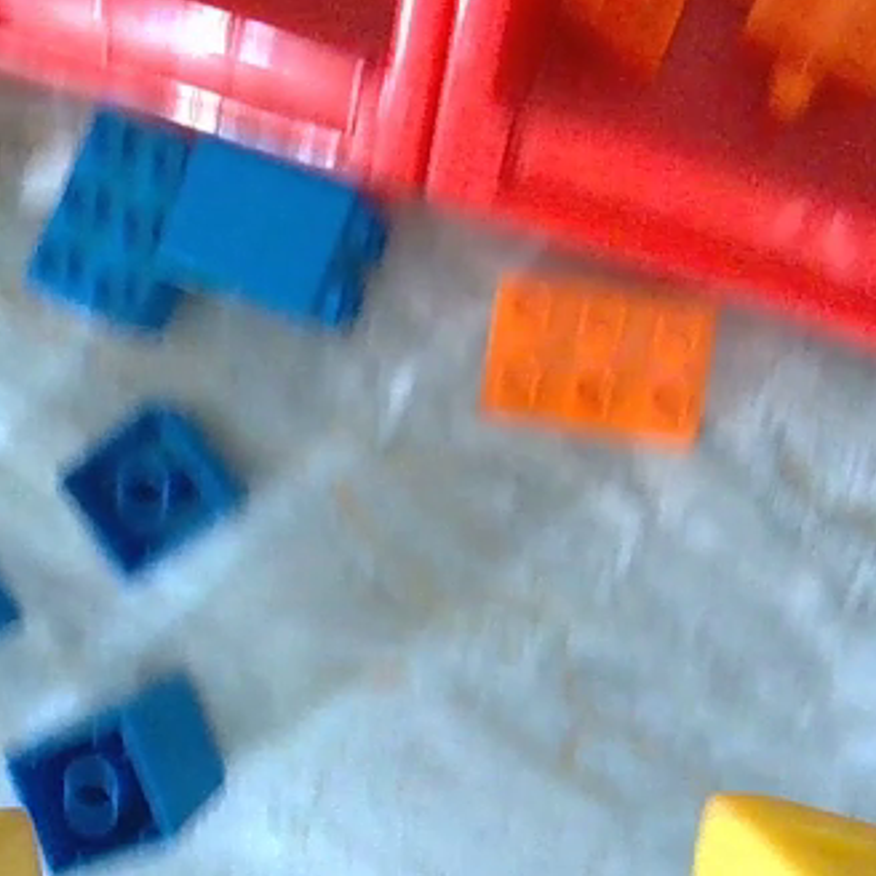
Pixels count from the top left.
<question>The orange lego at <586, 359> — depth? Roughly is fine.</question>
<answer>Approximately 0.23 m.</answer>
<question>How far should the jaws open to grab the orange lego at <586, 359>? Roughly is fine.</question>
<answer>Roughly 0.03 m.</answer>
